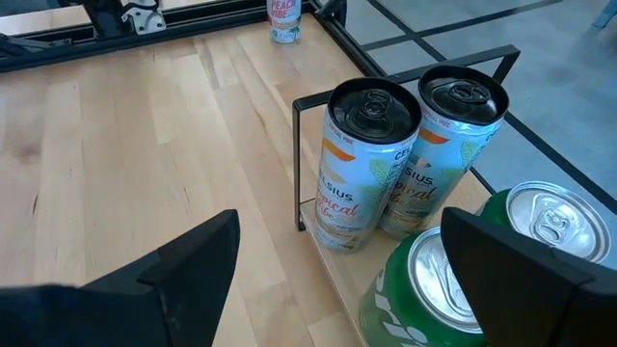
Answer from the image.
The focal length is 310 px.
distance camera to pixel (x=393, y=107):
18.4 cm.
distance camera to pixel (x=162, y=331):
6.5 cm.
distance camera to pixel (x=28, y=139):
41.8 cm.
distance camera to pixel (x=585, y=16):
240.5 cm.
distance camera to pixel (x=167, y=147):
41.6 cm.
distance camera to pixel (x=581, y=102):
179.1 cm.
